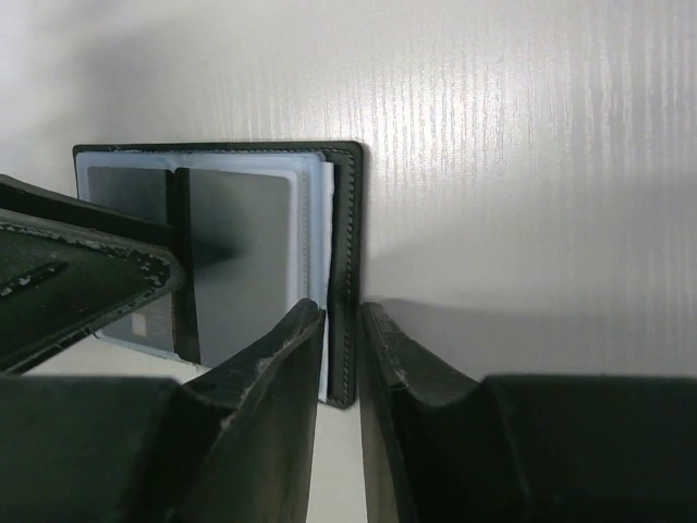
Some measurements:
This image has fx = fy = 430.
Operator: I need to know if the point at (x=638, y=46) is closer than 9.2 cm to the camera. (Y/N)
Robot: N.
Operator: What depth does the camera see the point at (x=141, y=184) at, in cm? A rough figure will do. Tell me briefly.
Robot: The point at (x=141, y=184) sits 19 cm from the camera.
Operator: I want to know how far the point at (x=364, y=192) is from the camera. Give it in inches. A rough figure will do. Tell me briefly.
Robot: Looking through the camera, the point at (x=364, y=192) is about 6 in away.
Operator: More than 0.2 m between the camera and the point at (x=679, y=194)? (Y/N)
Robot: N.
